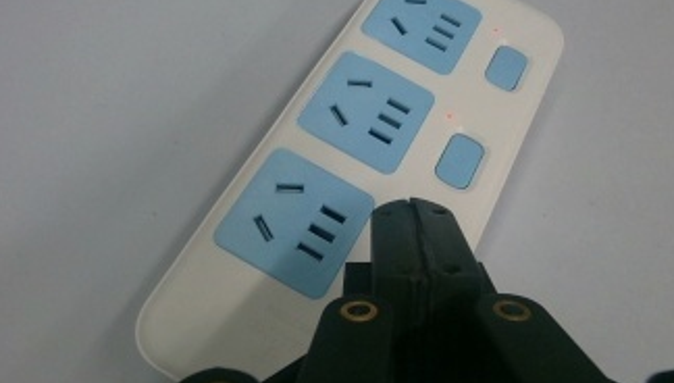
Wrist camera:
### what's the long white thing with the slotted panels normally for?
It's for plugging several electrical devices into one power source.

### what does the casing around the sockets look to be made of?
Hard plastic, by the look of it.

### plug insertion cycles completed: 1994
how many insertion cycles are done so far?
1994 cycles

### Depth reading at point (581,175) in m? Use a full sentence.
Relative to the camera, point (581,175) sits at a depth of 0.171 metres.

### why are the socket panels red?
They aren't red, they're light blue.

